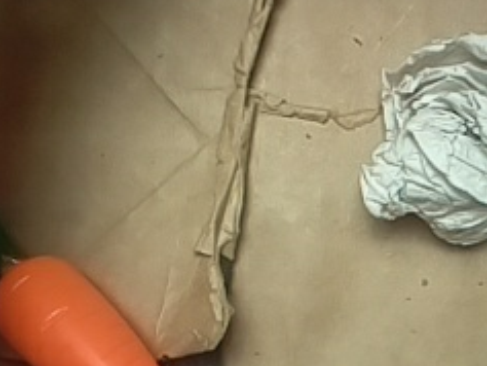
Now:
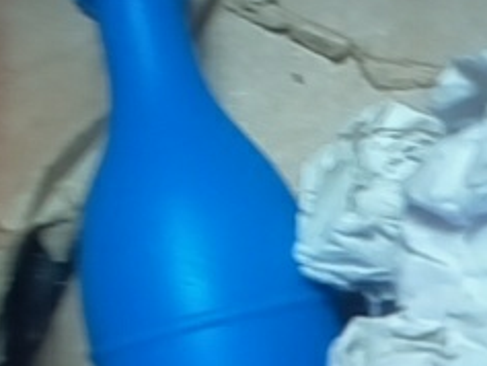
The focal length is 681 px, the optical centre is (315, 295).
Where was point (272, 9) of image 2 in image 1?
[284, 106]
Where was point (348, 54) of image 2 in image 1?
[328, 117]
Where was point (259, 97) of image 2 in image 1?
[291, 150]
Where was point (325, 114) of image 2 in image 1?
[325, 149]
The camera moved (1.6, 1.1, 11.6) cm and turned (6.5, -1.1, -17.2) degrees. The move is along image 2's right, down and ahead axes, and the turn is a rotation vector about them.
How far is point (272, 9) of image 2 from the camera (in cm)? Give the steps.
In image 1: (284, 106)
Lens distortion: small
Corrected for the turn = (284, 106) rotated by (-6.5, 1.1, 17.2) degrees = (342, 187)
Parallax in y = 187 - 9 = 178 px
Pixels from centre = 187 - 295 = -108 px
Depth = (focal length · move down - pixels from centre · move ahead) / parallax = (681 · 1.1 - (-108) · 11.6) / 178 = (749.1 - (-1252.8)) / 178 = 2001.9 / 178 = 11.2 cm
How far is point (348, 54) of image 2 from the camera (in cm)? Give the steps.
In image 1: (328, 117)
Lens distortion: small
Corrected for the turn = (328, 117) rotated by (-6.5, 1.1, 17.2) degrees = (380, 210)
Parallax in y = 210 - 54 = 156 px
Pixels from centre = 210 - 295 = -85 px
Depth = (focal length · move down - pixels from centre · move ahead) / parallax = (681 · 1.1 - (-85) · 11.6) / 156 = (749.1 - (-986)) / 156 = 1735.1 / 156 = 11.1 cm
